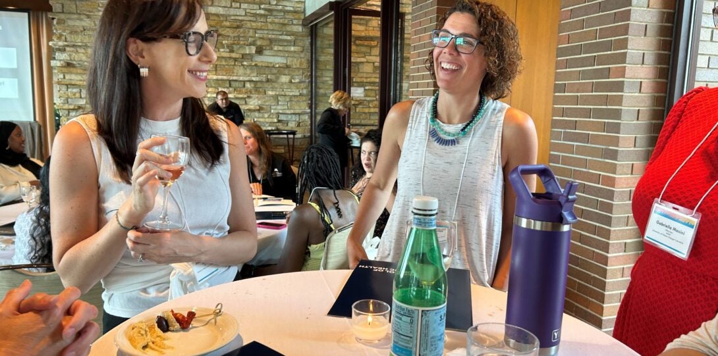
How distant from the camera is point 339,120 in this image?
729 cm

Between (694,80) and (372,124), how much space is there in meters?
5.93

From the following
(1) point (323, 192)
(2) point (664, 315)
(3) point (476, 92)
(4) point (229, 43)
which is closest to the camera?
(2) point (664, 315)

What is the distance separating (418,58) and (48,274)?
3.79m

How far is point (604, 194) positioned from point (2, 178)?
4.36 m

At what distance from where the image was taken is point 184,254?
1.30 metres

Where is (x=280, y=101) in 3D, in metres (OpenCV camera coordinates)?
(-1.54, -1.52, 9.77)

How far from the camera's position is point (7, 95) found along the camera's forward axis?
8.36 meters

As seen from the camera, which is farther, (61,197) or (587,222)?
(587,222)

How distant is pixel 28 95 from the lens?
27.9ft

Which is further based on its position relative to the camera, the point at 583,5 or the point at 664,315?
the point at 583,5

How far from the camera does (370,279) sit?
1260 millimetres

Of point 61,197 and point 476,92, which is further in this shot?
point 476,92

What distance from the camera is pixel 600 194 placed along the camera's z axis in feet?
9.37

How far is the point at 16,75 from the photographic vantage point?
27.5 feet

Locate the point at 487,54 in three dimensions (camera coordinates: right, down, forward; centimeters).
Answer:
(43, -41, 166)

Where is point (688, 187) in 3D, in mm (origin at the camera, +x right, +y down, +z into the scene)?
(779, 23, 1169)

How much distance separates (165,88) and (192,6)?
0.78ft

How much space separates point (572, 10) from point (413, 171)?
79.9 inches

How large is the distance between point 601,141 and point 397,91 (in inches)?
144

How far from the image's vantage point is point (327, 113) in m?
7.25

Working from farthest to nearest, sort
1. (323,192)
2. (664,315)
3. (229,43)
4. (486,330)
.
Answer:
(229,43) → (323,192) → (664,315) → (486,330)

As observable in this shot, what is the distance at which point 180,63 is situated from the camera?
134 centimetres
